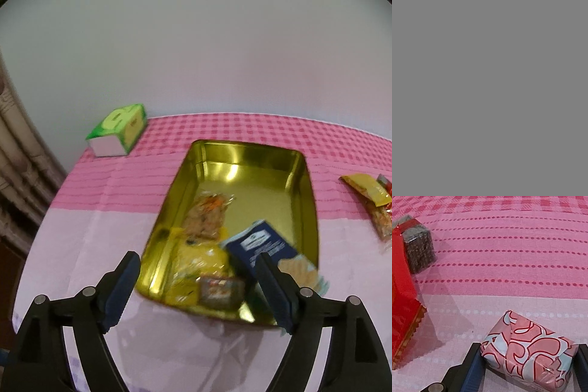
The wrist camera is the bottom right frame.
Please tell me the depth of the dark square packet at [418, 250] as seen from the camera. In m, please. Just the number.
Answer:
0.176
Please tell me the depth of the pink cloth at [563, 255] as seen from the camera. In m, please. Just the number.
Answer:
0.178
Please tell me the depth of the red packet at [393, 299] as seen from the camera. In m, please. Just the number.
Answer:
0.116
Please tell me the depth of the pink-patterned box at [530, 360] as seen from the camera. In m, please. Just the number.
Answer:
0.100
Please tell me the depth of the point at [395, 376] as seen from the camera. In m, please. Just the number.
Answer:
0.126
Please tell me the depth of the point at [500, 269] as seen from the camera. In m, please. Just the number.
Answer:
0.176
